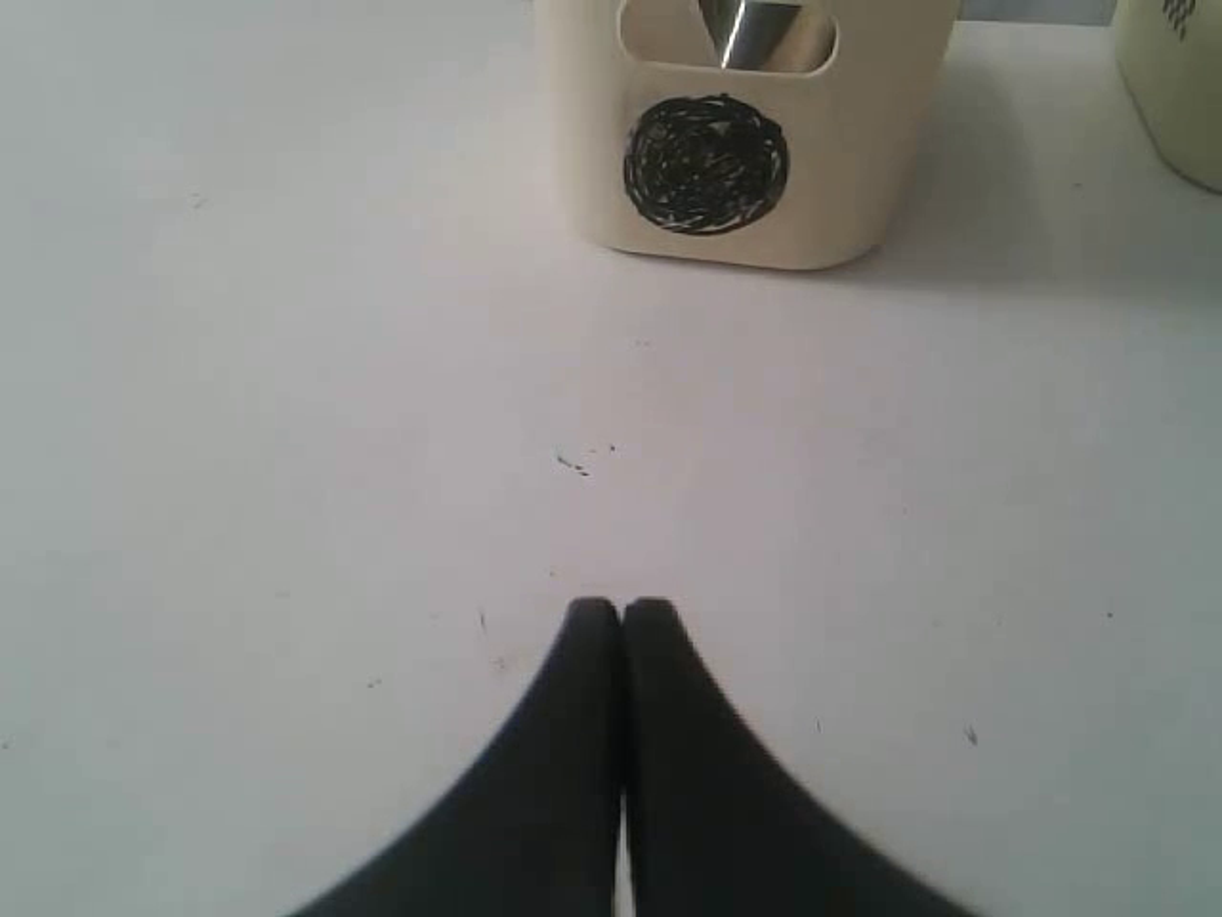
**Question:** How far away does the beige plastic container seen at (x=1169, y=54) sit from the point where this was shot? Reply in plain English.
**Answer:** 49.9 cm.

